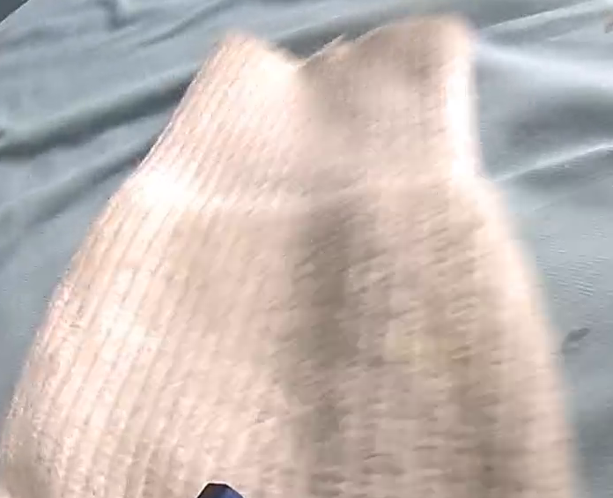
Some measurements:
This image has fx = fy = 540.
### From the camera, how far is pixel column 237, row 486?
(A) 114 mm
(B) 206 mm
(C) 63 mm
A

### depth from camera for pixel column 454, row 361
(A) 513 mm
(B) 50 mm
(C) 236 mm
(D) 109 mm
D

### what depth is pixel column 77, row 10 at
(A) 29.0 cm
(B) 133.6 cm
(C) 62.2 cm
A

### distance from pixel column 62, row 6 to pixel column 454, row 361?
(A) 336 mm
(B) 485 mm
A

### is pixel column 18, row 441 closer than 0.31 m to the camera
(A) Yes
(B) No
A

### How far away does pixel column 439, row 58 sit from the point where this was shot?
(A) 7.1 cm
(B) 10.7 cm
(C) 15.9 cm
C

